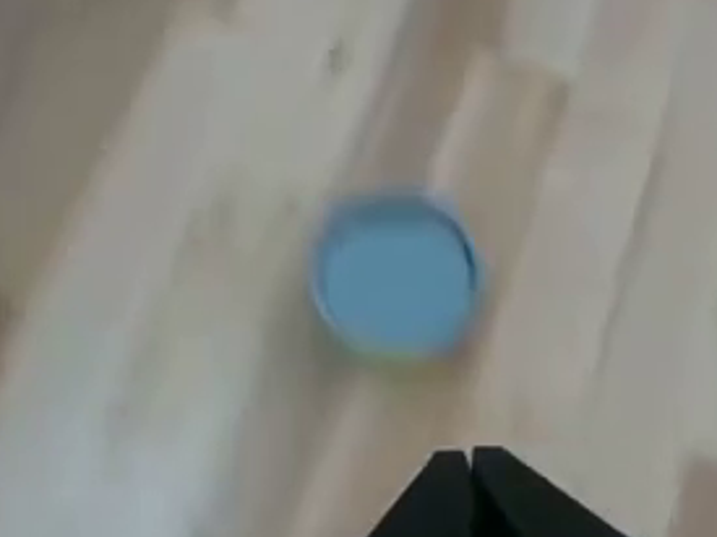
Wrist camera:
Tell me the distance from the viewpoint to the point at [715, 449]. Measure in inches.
12.7 inches.
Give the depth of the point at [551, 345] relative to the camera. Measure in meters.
0.338 meters.
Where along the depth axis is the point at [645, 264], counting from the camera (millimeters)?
352 millimeters.
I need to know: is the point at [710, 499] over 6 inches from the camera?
Yes.
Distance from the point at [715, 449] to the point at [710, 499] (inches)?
0.8 inches.
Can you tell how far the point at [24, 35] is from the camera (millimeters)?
386 millimeters.
